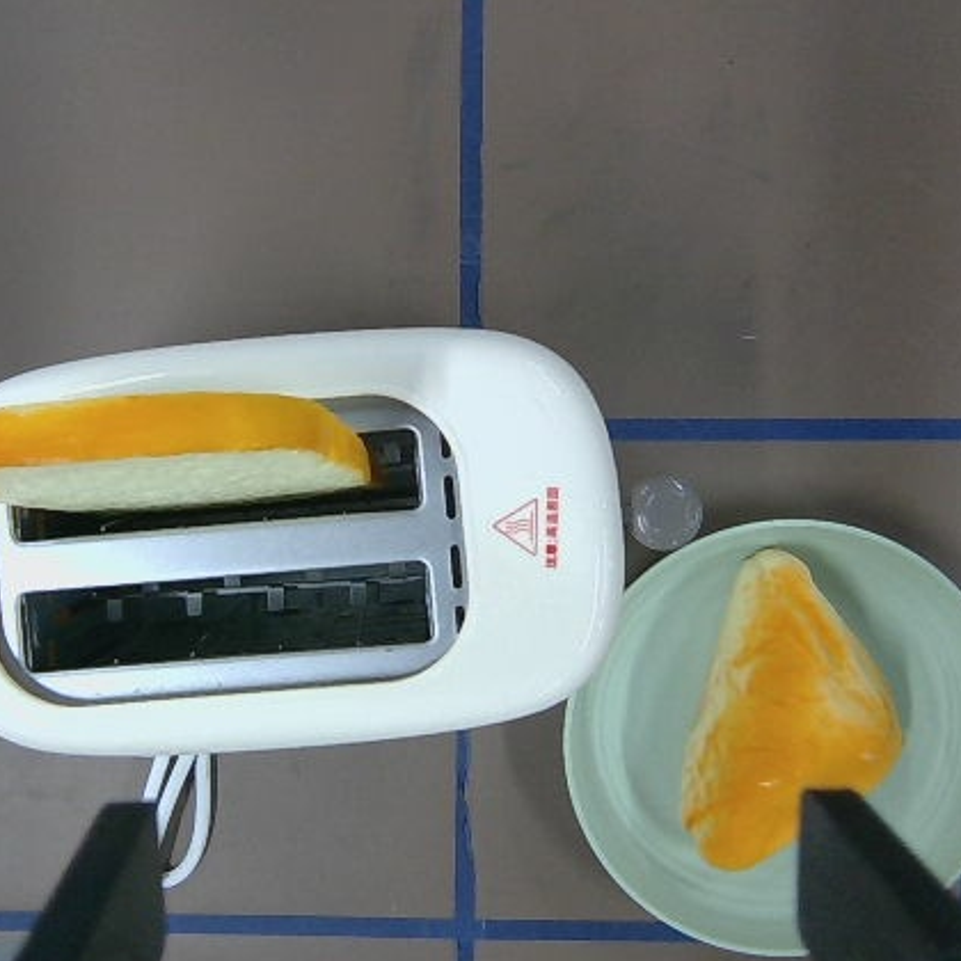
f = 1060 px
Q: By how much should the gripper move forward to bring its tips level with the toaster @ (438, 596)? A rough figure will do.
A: ~0.17 meters
